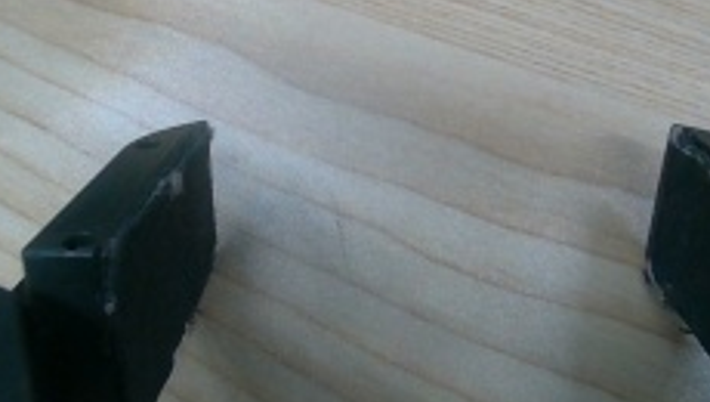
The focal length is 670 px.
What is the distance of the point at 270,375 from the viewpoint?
0.433 feet

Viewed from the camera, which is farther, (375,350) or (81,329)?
(375,350)

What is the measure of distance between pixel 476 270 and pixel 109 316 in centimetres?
8.6

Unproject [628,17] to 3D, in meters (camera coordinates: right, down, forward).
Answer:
(0.068, -0.046, 0.162)

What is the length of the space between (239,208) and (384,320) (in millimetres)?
39

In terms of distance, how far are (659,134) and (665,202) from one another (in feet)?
0.185

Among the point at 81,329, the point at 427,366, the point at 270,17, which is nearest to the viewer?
the point at 81,329

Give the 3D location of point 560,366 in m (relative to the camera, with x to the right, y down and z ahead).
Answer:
(0.039, 0.031, 0.131)

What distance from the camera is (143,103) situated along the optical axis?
15.8 centimetres

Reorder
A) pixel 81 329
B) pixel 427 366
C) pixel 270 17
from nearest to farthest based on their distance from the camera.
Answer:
1. pixel 81 329
2. pixel 427 366
3. pixel 270 17

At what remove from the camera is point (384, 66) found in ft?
0.522

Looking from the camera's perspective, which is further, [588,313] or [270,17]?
[270,17]

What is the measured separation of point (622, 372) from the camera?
13.0 centimetres

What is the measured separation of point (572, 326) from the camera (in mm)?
134

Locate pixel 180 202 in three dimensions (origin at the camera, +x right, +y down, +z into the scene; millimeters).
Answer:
(-23, 0, 88)

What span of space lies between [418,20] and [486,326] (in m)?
0.076

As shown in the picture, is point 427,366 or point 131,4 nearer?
point 427,366

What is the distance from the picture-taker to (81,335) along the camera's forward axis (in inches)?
2.74

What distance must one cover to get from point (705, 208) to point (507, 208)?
5.7cm

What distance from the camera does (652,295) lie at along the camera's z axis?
0.135 meters

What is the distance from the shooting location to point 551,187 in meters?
0.145

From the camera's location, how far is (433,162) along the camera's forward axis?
0.488 feet

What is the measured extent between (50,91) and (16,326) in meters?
0.112
